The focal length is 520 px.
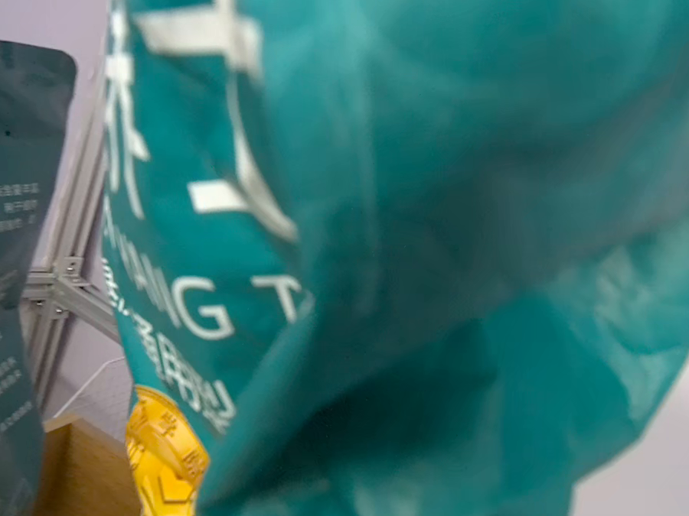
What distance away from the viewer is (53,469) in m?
0.404

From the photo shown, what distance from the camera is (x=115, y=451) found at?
1.320 ft

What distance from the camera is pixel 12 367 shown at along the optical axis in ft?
0.925

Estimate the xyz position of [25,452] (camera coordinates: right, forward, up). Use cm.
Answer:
(-17.7, 28.2, -10.1)

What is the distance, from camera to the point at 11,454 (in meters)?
0.268

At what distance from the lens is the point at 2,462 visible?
0.851 ft

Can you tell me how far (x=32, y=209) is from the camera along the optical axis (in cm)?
26.0

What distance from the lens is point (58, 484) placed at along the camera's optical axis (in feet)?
1.353

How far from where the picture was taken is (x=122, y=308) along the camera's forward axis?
0.326 ft

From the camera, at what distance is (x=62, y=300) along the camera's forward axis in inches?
28.45
